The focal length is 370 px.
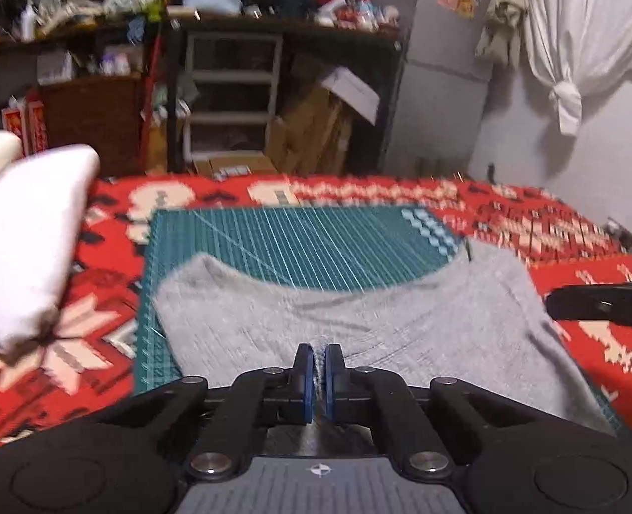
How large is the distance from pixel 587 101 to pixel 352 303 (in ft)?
5.039

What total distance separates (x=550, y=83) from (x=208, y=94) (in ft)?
5.116

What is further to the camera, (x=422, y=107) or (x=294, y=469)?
(x=422, y=107)

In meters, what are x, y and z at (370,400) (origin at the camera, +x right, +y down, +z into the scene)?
(0.015, 0.039, 0.095)

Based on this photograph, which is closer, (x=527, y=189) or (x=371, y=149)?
(x=527, y=189)

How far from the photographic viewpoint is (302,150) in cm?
165.1

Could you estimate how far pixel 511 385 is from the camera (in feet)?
0.618

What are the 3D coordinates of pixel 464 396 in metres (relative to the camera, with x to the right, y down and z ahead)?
(0.039, 0.036, 0.087)

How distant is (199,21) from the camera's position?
1154 millimetres

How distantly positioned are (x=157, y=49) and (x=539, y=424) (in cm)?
162.5

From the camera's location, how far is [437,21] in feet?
4.320

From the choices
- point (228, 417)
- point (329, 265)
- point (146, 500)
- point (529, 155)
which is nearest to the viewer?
point (146, 500)

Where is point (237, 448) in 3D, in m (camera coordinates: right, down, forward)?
(-0.015, 0.037, 0.064)

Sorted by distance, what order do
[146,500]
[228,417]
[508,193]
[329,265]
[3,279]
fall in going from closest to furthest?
[146,500], [228,417], [3,279], [329,265], [508,193]

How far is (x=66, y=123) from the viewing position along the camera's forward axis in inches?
51.08

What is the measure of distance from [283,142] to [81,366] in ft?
5.347

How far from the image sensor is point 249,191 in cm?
40.1

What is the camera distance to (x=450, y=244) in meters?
0.354

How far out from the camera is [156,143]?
56.86 inches

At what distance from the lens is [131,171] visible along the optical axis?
1485mm

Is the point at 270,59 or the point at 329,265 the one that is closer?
the point at 329,265

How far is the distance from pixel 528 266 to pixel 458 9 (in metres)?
1.514

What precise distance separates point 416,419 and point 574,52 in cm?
158.6
